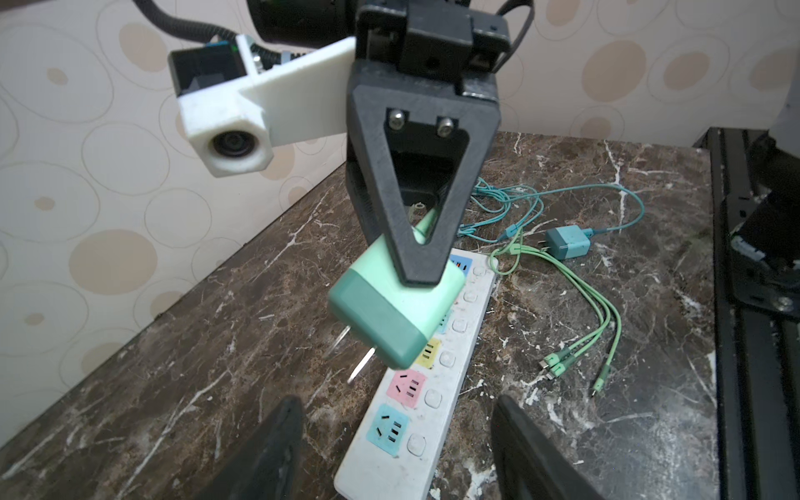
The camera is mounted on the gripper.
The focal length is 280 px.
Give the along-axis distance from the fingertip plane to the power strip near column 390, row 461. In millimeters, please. 85
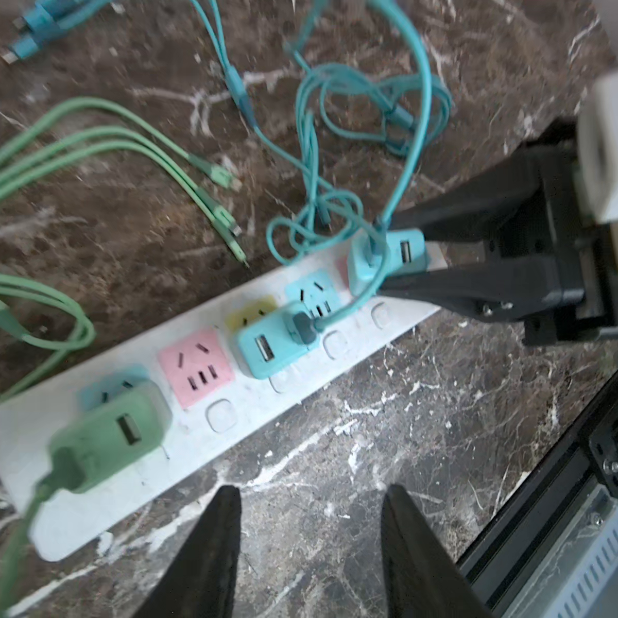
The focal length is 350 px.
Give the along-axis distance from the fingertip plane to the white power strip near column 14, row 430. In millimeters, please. 64
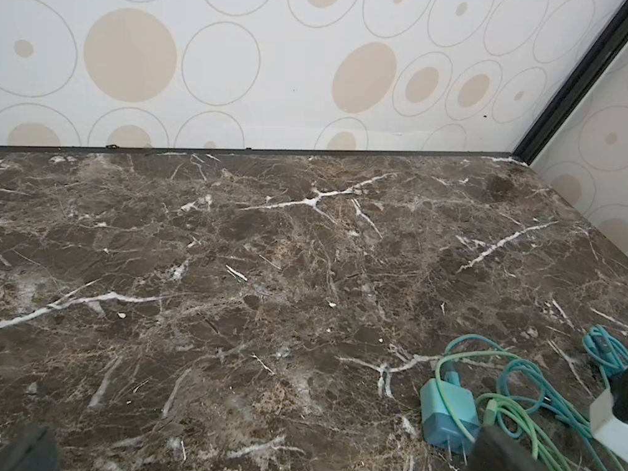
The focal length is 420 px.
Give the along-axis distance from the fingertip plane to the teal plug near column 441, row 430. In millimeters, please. 165
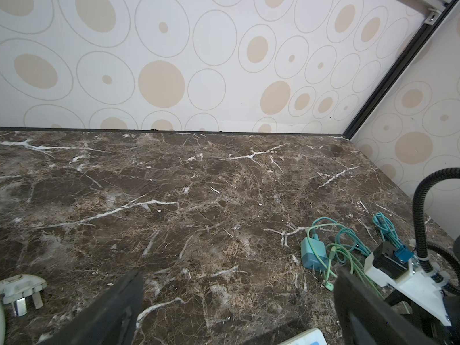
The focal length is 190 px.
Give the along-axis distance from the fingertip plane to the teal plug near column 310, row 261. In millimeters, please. 175
